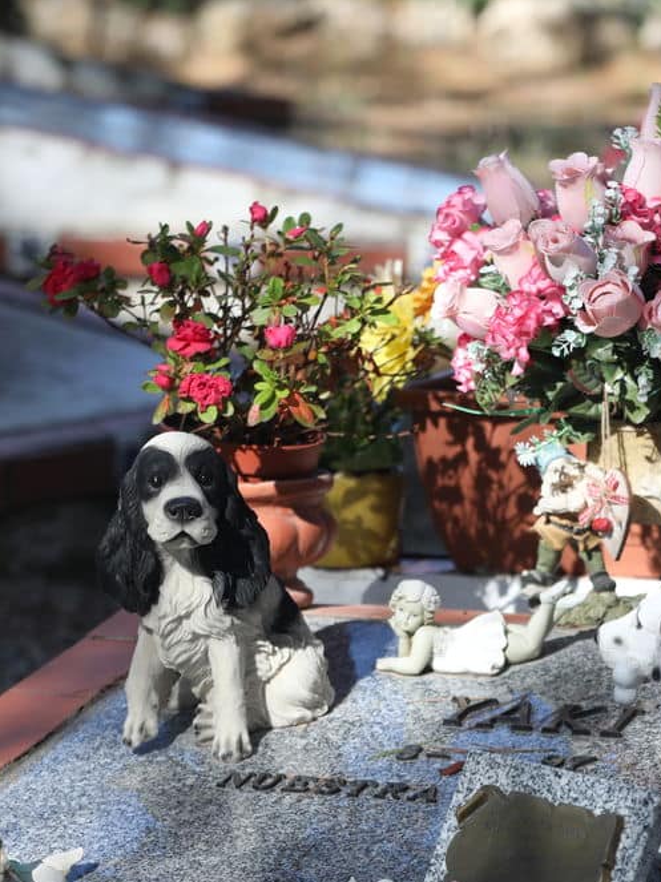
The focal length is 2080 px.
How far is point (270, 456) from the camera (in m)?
4.625
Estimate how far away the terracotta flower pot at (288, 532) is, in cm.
464.8
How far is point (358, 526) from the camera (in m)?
5.309
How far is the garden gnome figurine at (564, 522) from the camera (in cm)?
460.9
